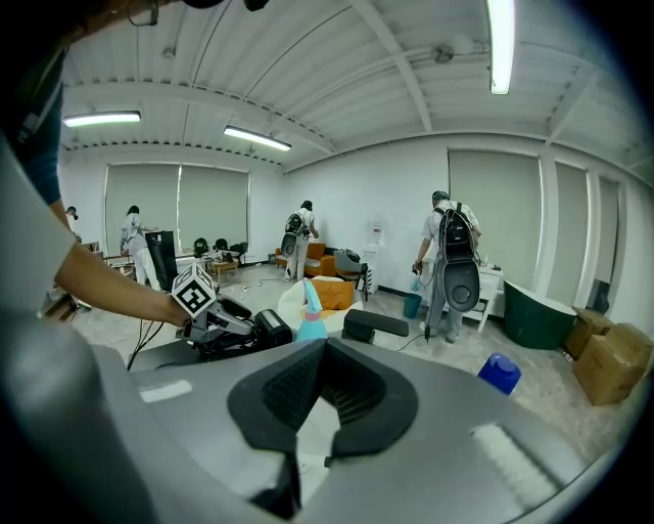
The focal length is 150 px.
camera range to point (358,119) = 1.97 m
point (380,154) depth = 2.50 m
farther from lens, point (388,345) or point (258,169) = Point (258,169)
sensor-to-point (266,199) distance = 4.12 m
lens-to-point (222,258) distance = 2.61 m
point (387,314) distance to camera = 2.07 m
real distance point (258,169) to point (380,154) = 3.22 m
